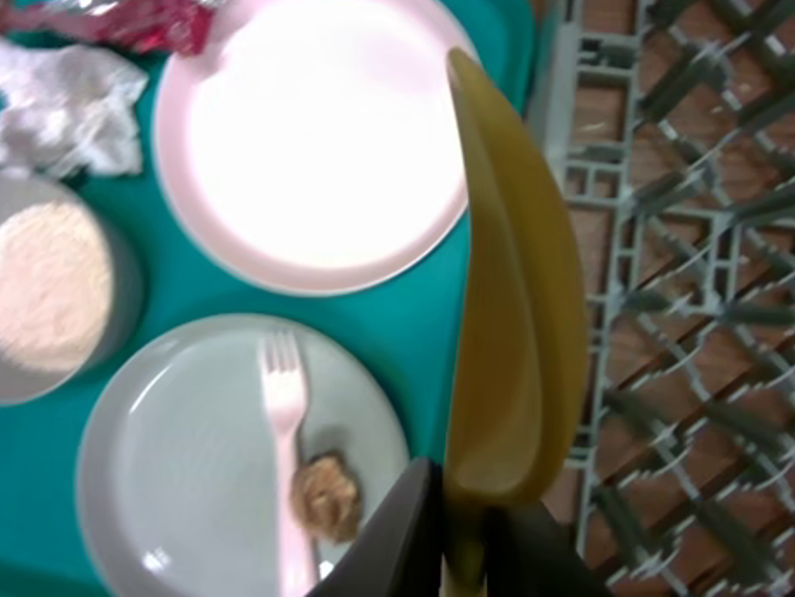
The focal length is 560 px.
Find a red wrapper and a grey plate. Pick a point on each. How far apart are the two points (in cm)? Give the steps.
Red wrapper: at (159, 21), depth ≈ 29.2 cm
Grey plate: at (178, 465), depth ≈ 32.2 cm
Offset across the image ≈ 24.4 cm
Depth offset = 32.2 - 29.2 = 3.0 cm
Distance = sqrt(offset across the image^2 + depth offset^2) = sqrt(24.4^2 + 3.0^2) = 24.6 cm
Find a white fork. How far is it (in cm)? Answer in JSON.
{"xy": [281, 358], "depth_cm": 31.5}
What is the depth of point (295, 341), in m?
0.31
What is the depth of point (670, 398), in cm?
30.6
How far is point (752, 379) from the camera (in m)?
0.30
